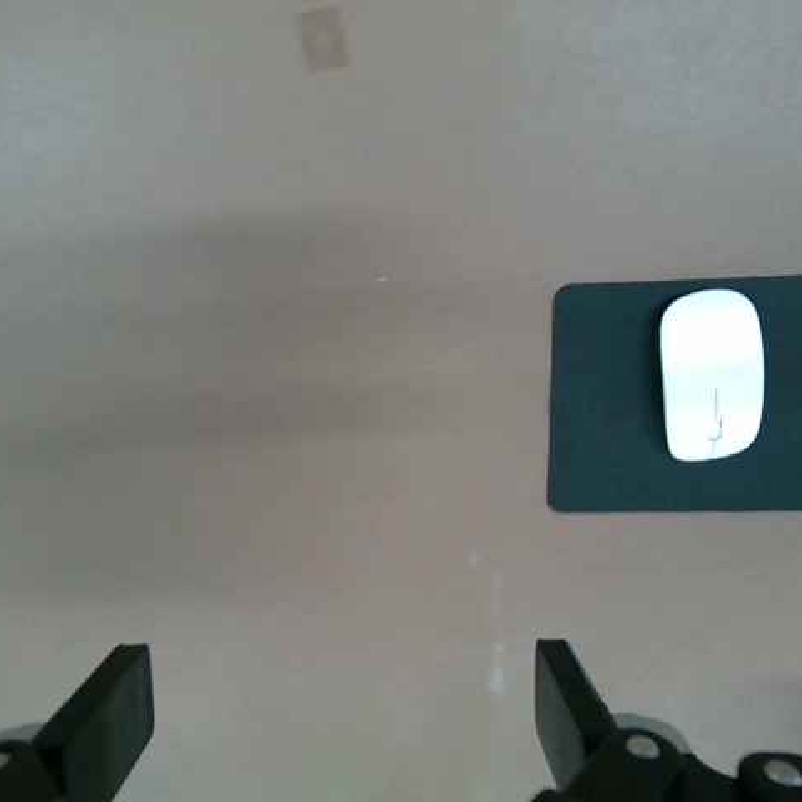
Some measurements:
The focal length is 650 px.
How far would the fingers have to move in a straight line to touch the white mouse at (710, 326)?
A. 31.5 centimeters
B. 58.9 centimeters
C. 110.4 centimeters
A.

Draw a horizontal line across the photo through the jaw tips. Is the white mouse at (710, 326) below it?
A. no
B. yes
A.

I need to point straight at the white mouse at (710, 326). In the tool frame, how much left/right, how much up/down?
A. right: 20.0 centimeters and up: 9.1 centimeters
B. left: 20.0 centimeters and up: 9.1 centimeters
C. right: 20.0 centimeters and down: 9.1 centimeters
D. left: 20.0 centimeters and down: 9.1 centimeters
A.

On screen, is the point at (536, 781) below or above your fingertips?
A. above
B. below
B.

